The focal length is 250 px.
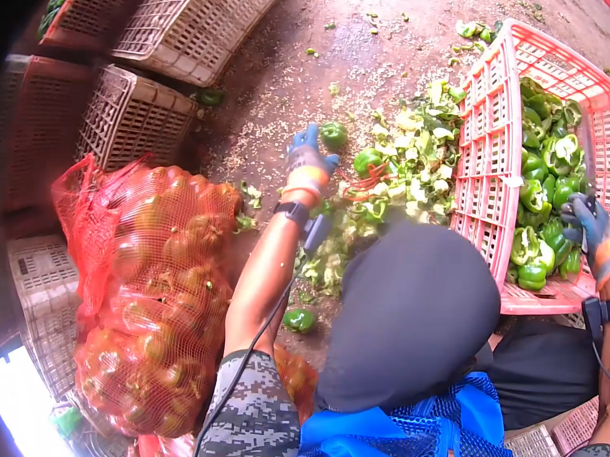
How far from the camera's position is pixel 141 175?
0.48 meters

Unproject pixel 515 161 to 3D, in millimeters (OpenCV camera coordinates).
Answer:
(283, -98, 244)

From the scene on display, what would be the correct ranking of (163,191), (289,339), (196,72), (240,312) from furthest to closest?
(289,339) → (196,72) → (163,191) → (240,312)

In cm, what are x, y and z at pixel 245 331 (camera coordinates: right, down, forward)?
(-8.4, 13.8, 31.3)

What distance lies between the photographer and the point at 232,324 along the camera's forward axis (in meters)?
0.33

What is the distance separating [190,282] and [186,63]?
552mm

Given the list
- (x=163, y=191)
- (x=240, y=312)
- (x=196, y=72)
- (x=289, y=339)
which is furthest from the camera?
(x=289, y=339)

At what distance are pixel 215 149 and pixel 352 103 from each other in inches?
15.64

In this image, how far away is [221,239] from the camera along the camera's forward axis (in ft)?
1.85

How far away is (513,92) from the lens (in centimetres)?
22.5

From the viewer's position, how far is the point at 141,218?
0.44 meters

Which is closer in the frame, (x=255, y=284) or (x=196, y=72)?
(x=255, y=284)

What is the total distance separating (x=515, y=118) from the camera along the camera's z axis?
9.17 inches

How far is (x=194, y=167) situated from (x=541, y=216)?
0.87 metres

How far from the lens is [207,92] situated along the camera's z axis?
2.098 feet

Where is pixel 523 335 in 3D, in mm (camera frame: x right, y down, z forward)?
(452, 226, 337)

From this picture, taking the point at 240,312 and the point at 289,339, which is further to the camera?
the point at 289,339

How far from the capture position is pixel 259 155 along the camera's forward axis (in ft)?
2.09

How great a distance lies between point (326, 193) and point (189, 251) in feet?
1.14

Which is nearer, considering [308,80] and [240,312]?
[240,312]

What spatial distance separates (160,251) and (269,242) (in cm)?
25.1

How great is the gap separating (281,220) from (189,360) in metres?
0.33

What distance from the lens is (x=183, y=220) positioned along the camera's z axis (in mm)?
491
